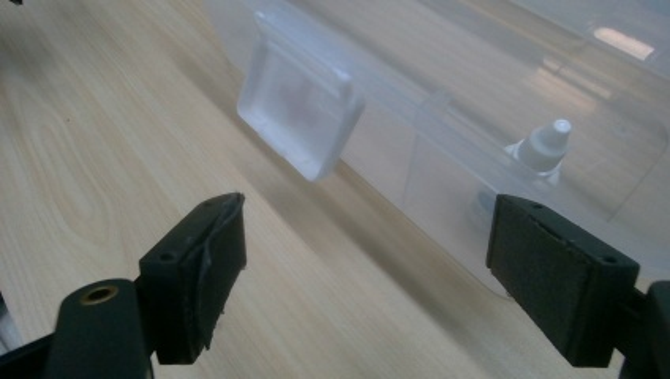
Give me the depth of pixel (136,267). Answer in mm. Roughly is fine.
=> 210 mm.
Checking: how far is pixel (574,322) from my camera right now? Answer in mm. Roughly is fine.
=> 69 mm.
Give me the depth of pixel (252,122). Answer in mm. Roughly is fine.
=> 187 mm.
